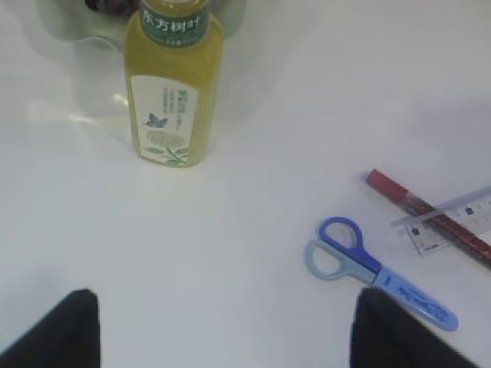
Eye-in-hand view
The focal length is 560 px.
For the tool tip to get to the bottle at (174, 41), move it 2.9cm left, 2.9cm up and 23.1cm forward.
